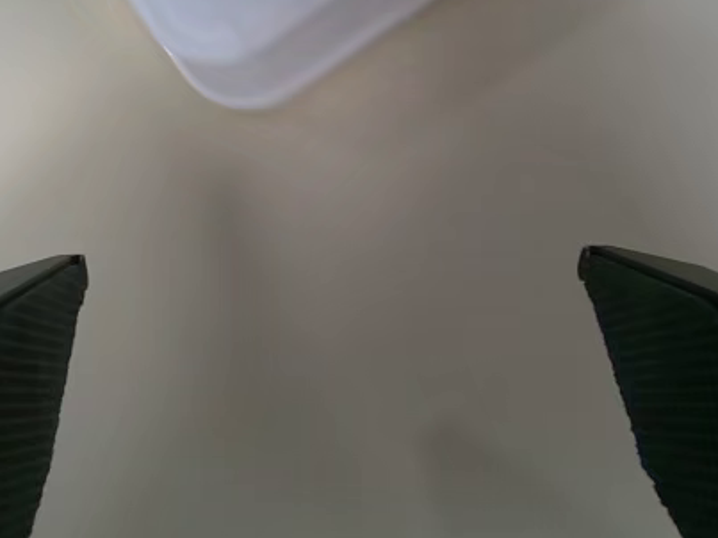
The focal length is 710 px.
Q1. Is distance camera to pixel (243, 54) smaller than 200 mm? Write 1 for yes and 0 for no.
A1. 1

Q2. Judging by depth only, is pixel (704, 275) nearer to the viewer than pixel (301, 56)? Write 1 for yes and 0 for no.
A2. 1

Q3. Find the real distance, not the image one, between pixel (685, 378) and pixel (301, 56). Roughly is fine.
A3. About 92 mm apart.

